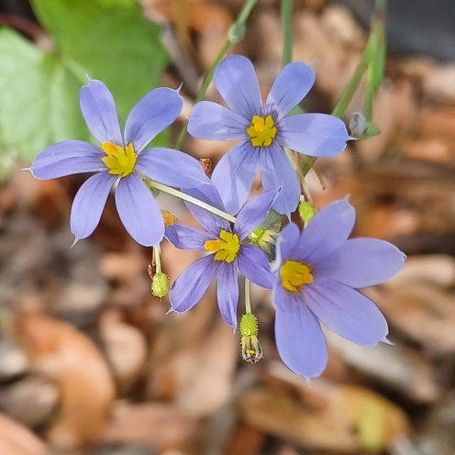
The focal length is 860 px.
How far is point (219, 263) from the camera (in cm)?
9.9
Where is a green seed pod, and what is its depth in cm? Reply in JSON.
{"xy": [249, 338], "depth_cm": 9.8}
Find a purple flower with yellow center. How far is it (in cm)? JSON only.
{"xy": [327, 287], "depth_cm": 9.7}
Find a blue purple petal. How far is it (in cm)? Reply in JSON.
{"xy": [361, 263], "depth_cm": 9.4}
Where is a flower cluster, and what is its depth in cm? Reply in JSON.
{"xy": [215, 204], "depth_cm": 9.7}
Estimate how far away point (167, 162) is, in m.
0.095
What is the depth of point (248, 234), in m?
0.095
